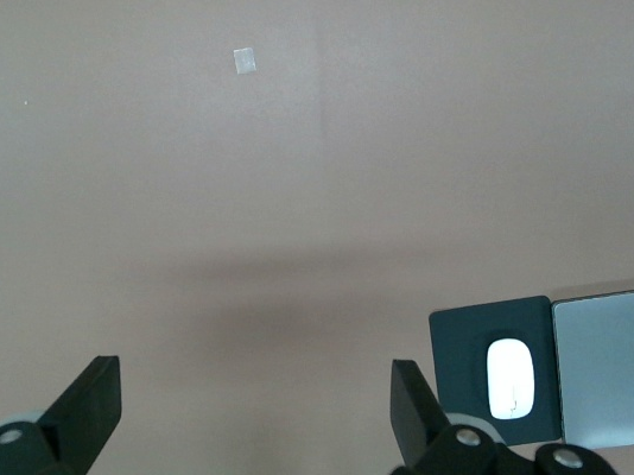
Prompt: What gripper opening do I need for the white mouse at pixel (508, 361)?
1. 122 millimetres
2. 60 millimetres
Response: 2. 60 millimetres

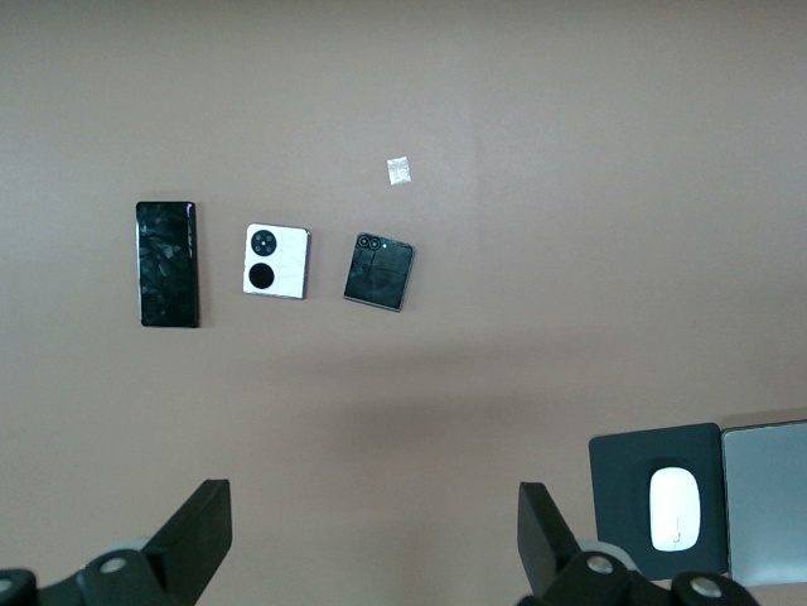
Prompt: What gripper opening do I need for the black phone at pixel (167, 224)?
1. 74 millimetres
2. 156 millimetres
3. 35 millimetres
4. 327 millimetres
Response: 1. 74 millimetres

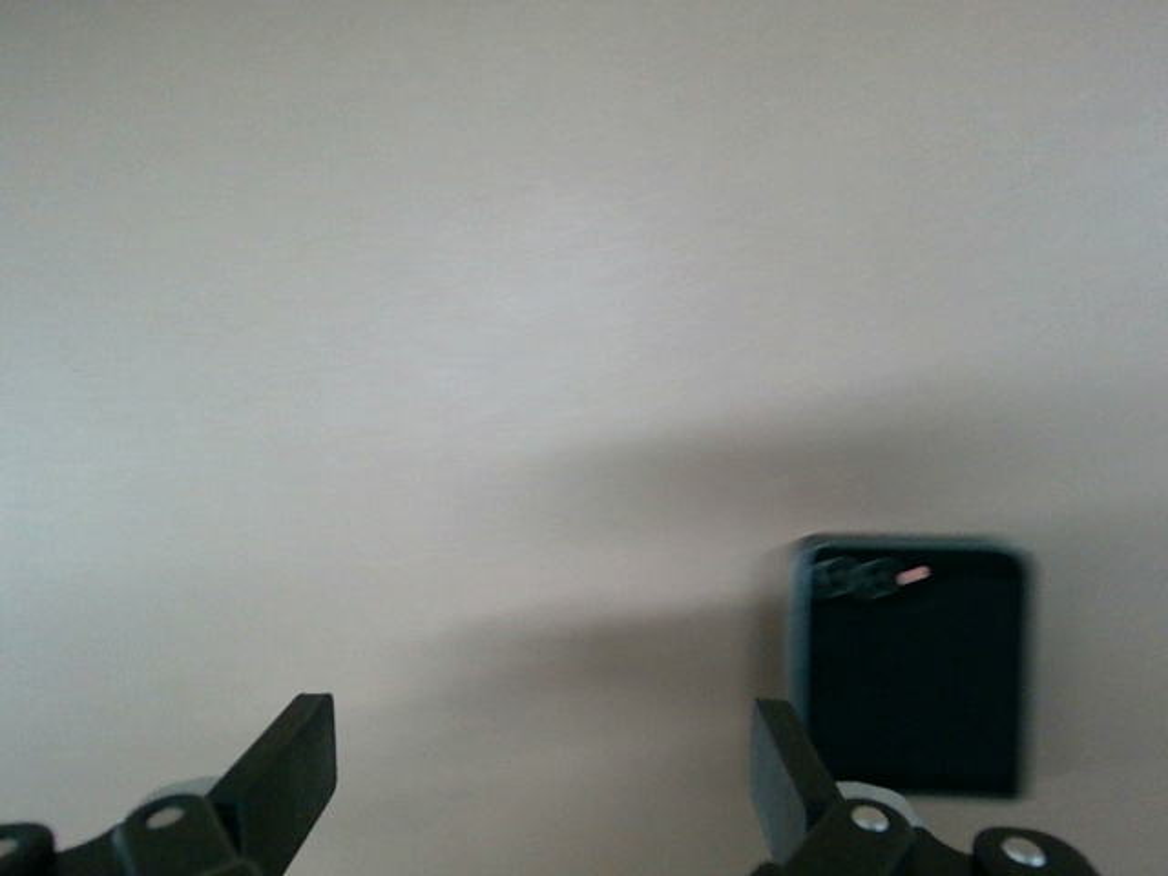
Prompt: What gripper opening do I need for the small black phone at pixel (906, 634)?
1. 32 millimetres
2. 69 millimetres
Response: 2. 69 millimetres

